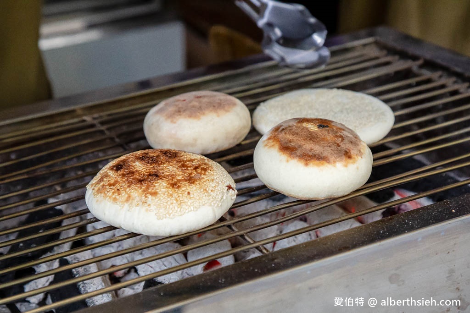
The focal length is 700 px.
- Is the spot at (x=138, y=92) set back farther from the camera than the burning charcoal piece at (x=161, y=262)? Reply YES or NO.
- YES.
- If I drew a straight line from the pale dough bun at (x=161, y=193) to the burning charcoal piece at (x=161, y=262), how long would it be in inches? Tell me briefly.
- About 3.0 inches apart.
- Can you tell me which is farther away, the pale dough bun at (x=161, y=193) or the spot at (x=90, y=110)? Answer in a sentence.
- The spot at (x=90, y=110) is the farther one.
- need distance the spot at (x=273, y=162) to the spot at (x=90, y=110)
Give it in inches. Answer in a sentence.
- I'd say 8.6 inches.
